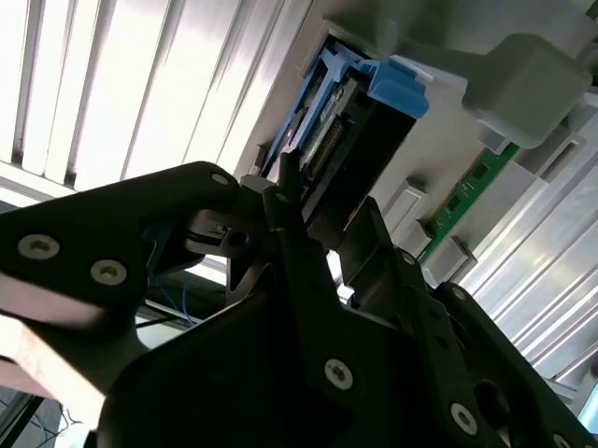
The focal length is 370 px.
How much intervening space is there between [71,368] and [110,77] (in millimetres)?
247

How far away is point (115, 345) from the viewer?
0.066 metres

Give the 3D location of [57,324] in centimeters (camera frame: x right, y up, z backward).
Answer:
(-4.2, -1.8, -6.4)

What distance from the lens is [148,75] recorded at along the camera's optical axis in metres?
0.252

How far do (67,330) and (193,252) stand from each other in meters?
0.049

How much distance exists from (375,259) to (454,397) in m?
0.059

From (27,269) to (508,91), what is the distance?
136mm

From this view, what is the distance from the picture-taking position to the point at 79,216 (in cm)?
7.5

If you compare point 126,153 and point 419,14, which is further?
point 126,153

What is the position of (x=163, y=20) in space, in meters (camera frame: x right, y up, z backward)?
(-0.087, 0.130, -0.236)

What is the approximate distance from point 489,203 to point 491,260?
0.203 ft

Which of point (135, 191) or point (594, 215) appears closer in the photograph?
point (135, 191)

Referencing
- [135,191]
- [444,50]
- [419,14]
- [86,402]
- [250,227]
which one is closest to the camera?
[86,402]

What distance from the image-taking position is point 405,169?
10.82 inches

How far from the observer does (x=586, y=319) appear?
13.97 inches

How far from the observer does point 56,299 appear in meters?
0.061

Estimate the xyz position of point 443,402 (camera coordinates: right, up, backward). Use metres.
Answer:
(0.027, -0.034, -0.069)

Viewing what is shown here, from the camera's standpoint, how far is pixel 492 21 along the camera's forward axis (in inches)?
9.06

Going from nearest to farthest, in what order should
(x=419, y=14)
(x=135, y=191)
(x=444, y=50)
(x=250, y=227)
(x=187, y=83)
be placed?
1. (x=135, y=191)
2. (x=250, y=227)
3. (x=444, y=50)
4. (x=419, y=14)
5. (x=187, y=83)

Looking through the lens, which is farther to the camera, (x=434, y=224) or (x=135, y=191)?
(x=434, y=224)

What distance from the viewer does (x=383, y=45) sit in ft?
0.777

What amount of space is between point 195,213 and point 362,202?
0.072m

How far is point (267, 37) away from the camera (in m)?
0.241
